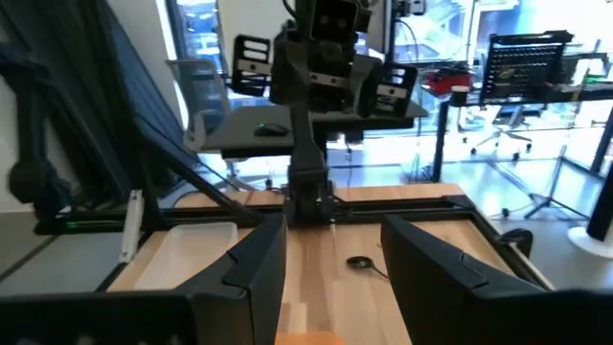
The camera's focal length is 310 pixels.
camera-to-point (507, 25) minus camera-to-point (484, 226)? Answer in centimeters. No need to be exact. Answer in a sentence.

From the camera, point (507, 25) is more distant than point (484, 226) by 252 cm.

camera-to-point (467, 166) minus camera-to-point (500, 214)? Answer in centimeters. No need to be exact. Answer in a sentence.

From the camera, point (467, 166) is more distant than point (500, 214) by 79 cm.

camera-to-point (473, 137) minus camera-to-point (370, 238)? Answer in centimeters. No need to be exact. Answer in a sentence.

From the camera, point (473, 137) is more distant than point (370, 238) by 278 cm.

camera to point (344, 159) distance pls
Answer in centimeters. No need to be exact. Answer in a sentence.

From the viewpoint of this photo, point (344, 159) is 321 cm away.

